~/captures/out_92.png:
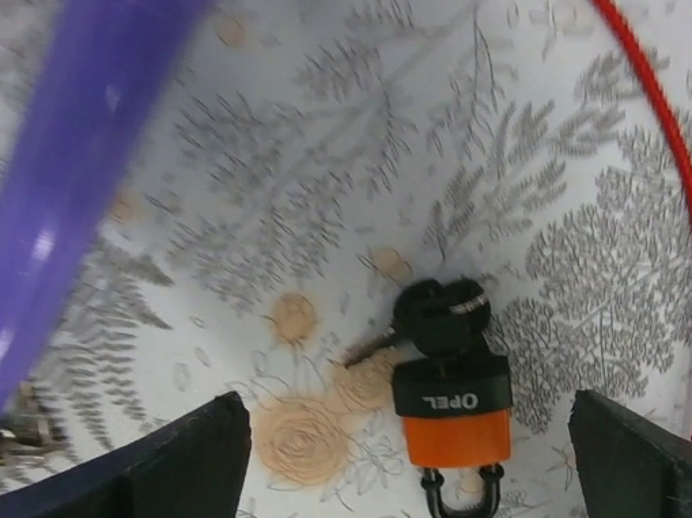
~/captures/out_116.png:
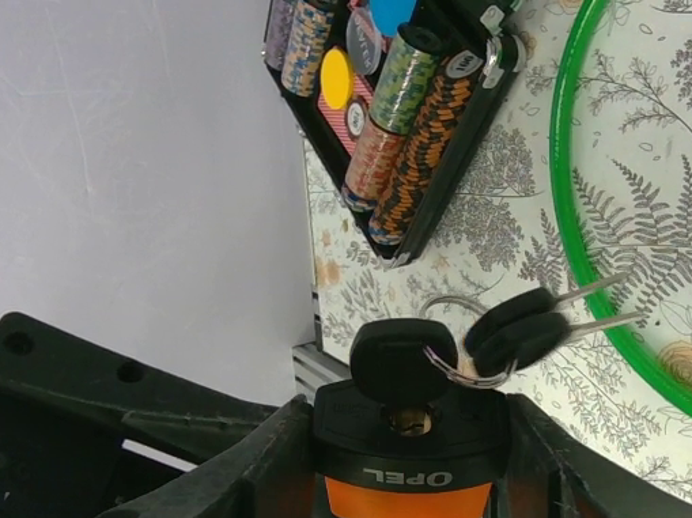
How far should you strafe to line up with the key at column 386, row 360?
left 0.2 inches
